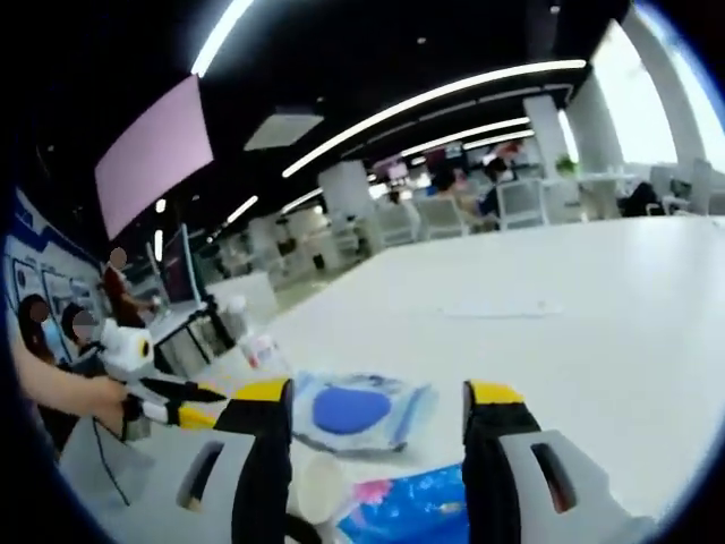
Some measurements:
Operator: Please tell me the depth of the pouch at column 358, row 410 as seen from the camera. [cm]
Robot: about 26.1 centimeters
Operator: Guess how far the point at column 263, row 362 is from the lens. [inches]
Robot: about 12.4 inches
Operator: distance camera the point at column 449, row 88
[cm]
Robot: about 277.9 centimeters
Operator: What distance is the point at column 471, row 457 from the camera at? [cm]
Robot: about 6.2 centimeters
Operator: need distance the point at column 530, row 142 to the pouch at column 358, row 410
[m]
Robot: about 5.862 meters
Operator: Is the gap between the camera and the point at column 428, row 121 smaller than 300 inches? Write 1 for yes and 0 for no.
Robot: 1
